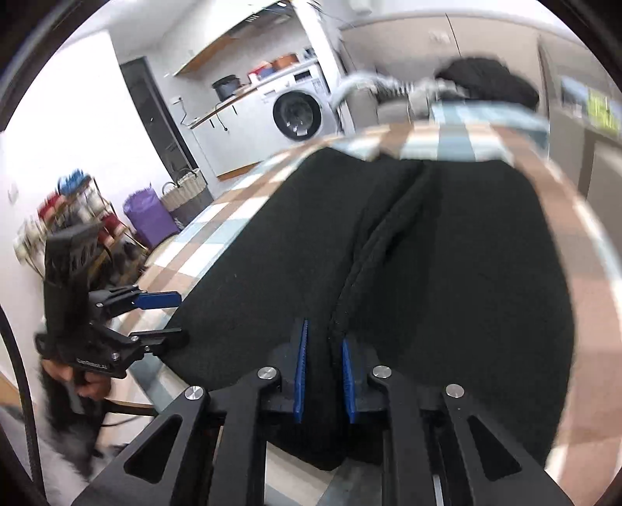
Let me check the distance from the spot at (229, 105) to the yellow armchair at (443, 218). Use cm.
I can't spot any yellow armchair.

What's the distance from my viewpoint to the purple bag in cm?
I'd say 163 cm.

